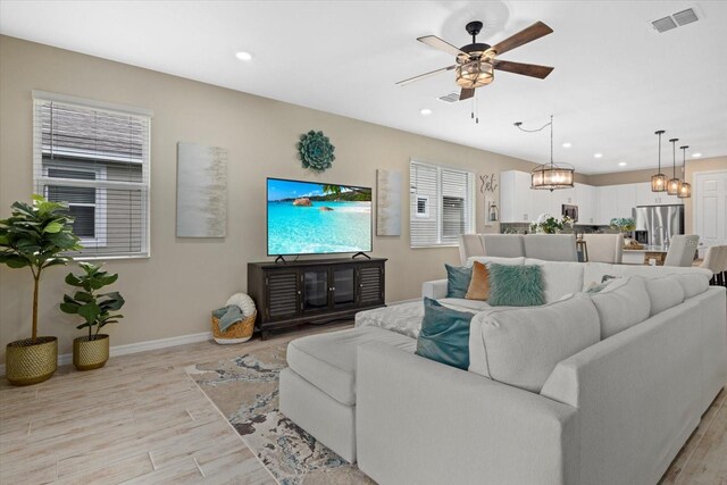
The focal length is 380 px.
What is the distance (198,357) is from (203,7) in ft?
9.35

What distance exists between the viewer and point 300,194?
176 inches

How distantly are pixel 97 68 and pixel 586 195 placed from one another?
979 centimetres

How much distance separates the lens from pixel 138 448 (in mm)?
2047

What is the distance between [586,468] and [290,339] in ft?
10.9

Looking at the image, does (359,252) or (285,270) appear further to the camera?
(359,252)

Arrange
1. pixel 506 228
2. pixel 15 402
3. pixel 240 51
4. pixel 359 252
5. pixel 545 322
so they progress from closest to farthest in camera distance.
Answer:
pixel 545 322
pixel 15 402
pixel 240 51
pixel 359 252
pixel 506 228

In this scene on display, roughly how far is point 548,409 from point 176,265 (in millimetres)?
3687

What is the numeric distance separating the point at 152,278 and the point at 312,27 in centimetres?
271

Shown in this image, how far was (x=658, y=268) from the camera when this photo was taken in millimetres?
3434

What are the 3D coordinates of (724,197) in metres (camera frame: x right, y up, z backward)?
(7.01, 0.88, -7.43)

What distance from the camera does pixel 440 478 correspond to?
1.33 metres

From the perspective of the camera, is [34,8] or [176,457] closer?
[176,457]

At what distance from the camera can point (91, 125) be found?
11.3 ft

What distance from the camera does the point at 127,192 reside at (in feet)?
11.8

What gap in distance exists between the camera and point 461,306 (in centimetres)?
374

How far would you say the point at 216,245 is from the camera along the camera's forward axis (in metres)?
4.10

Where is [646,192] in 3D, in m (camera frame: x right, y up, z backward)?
(6.49, 1.14, -8.75)

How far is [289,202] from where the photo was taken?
14.4ft

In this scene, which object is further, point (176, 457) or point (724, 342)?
point (724, 342)

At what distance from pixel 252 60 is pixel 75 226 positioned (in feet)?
7.11

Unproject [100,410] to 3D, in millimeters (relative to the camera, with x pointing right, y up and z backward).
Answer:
(-1702, -1088, -2475)

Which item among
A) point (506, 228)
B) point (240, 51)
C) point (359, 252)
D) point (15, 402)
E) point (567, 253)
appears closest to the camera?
point (15, 402)
